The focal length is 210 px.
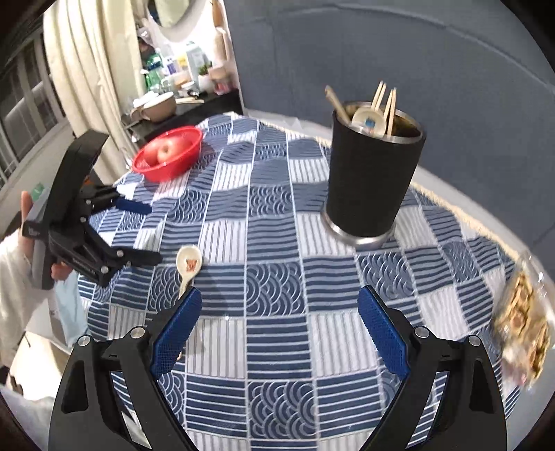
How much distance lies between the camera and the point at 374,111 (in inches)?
7.99

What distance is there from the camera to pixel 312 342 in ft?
0.69

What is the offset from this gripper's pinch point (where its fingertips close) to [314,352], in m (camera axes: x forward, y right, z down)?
(0.074, 0.039, 0.096)

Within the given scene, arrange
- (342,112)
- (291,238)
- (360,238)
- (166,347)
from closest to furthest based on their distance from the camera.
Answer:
(166,347) < (342,112) < (360,238) < (291,238)

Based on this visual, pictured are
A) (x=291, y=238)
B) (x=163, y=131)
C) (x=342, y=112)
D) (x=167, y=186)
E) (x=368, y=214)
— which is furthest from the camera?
(x=163, y=131)

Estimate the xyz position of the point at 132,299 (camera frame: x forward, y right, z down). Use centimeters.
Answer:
(25.5, -21.6, 10.3)

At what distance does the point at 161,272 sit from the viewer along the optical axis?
0.28 metres

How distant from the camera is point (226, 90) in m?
0.58

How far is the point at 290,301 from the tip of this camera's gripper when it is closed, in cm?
12.6

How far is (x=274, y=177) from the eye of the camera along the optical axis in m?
0.39

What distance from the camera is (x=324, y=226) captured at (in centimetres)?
30.6

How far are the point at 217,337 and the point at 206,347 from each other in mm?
19

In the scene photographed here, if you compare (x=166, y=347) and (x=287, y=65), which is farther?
(x=287, y=65)

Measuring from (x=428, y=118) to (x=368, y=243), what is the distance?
0.900 ft

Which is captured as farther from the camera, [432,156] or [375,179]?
[432,156]

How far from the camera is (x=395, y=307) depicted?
0.22 m

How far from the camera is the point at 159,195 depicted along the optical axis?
1.290 ft

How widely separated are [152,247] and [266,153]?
0.30 metres

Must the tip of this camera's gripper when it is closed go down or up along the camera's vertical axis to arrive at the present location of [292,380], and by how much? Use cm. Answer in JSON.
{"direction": "down", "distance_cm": 12.3}

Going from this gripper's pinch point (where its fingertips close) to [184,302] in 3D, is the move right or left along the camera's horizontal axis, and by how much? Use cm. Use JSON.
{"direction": "left", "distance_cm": 4.6}

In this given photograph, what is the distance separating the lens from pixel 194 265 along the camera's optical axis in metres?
0.28

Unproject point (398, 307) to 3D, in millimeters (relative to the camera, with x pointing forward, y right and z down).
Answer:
(220, 150, 94)

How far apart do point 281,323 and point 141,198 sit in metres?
0.39

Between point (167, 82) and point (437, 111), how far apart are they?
3.224 feet

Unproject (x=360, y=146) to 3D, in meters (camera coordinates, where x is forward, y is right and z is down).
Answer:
(0.180, 0.079, -0.080)

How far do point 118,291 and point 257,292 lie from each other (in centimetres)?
22.6

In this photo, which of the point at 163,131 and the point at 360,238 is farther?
the point at 163,131
